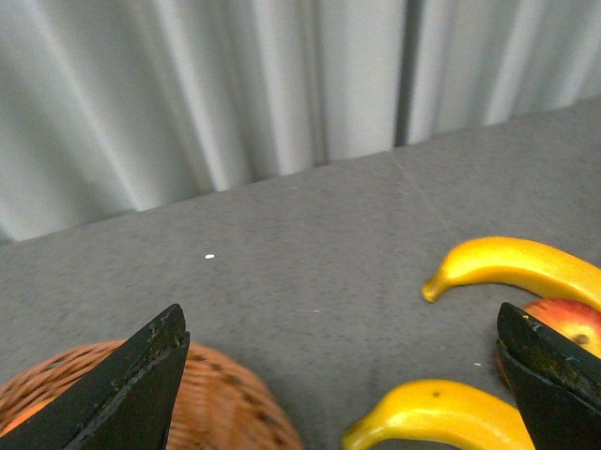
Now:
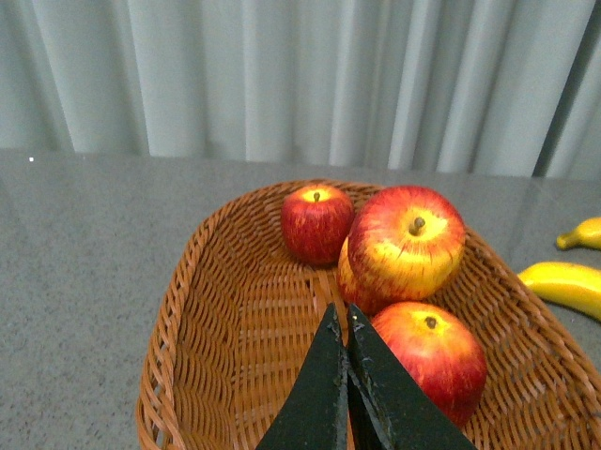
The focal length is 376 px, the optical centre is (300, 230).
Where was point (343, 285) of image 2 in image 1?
out of view
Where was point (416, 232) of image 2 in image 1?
out of view
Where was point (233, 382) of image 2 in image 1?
out of view
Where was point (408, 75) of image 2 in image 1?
[188, 71]
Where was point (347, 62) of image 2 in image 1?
[85, 77]
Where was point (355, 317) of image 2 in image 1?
on the gripper
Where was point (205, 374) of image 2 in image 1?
out of view
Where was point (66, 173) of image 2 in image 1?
out of view
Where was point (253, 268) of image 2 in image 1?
out of view
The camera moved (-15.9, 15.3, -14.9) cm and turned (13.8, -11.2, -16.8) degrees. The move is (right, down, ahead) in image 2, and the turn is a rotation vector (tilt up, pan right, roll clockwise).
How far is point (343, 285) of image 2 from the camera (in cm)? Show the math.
Match in image 1: out of view, so can't triangulate
Depth by eye: about 29.8 cm
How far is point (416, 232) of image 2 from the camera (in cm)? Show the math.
Match in image 1: out of view, so can't triangulate
Depth by eye: about 22.6 cm
